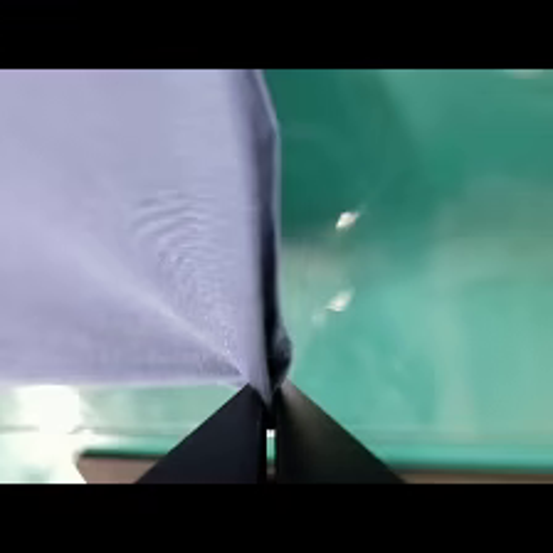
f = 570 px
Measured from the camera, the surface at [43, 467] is 369mm away.
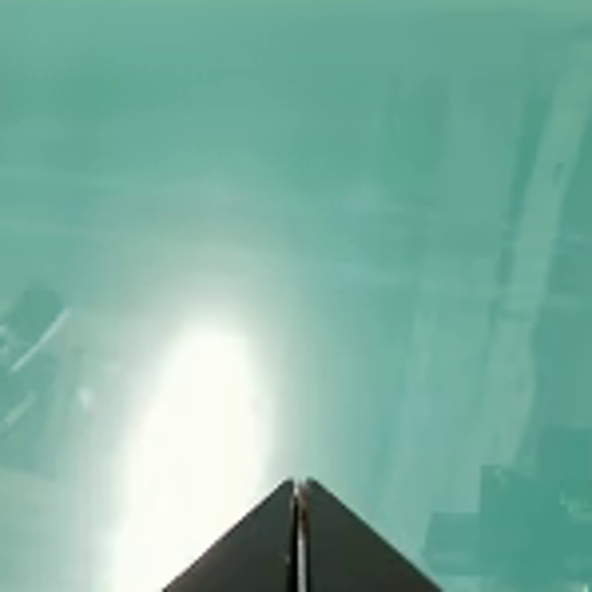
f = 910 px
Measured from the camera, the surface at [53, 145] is 431mm away.
